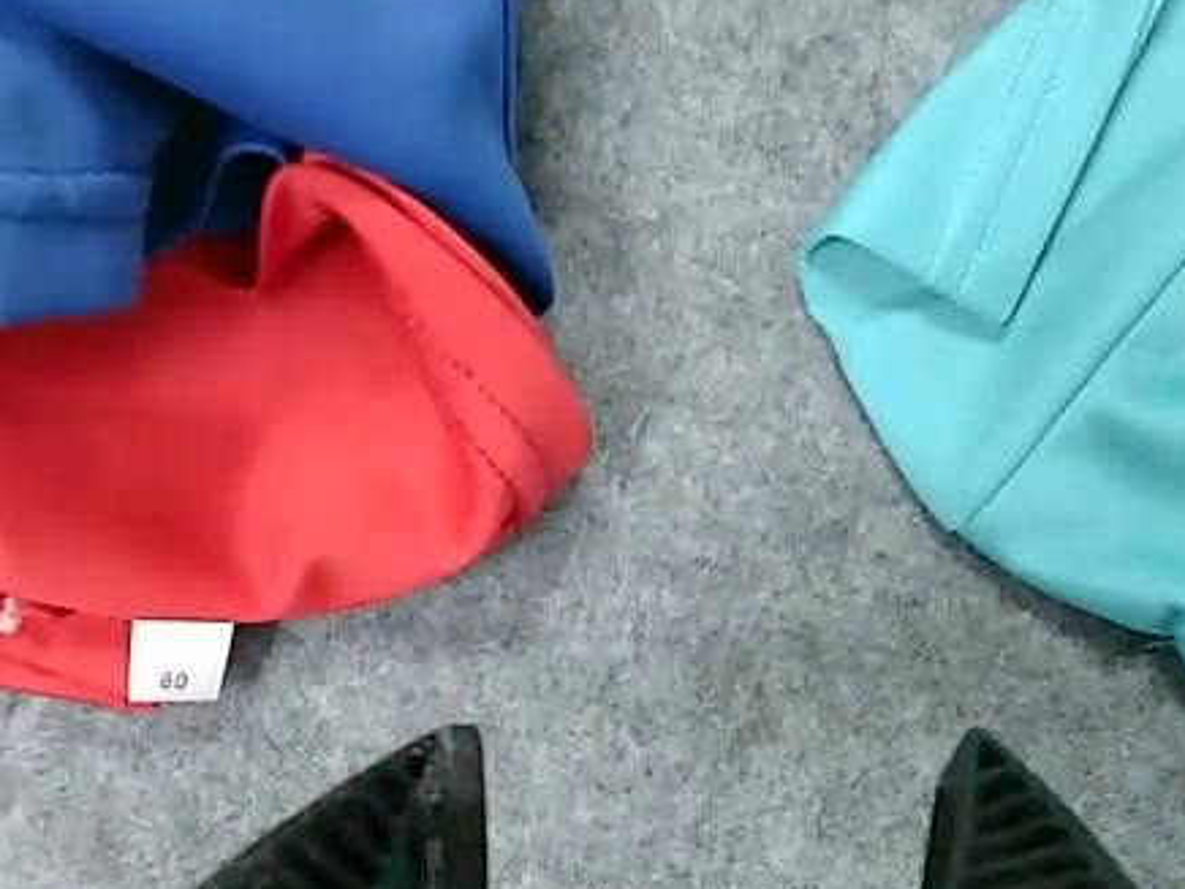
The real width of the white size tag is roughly 15 millimetres.
